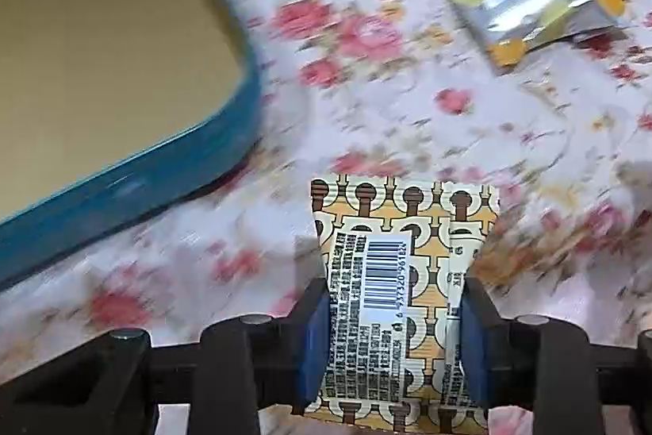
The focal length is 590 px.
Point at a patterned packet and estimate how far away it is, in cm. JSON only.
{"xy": [400, 245], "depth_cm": 14.9}
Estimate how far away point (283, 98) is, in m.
0.239
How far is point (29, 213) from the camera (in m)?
0.158
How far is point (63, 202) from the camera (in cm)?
16.4
